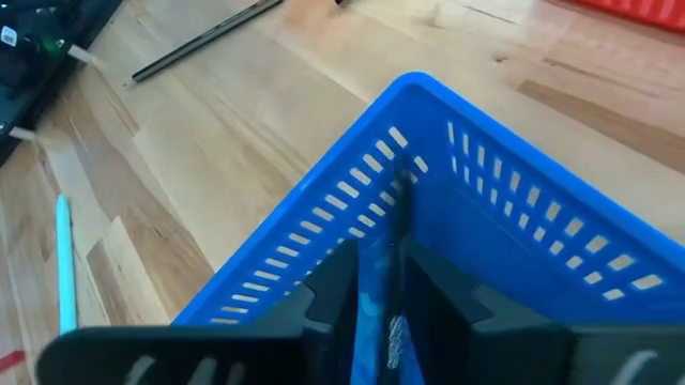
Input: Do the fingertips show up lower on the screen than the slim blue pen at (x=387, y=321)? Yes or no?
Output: No
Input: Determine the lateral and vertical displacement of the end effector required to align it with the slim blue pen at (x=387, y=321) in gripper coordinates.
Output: 0.6 cm to the right and 4.6 cm down
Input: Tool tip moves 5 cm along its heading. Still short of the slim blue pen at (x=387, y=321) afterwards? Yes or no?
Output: No
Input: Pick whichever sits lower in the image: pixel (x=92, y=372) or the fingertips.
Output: Pixel (x=92, y=372)
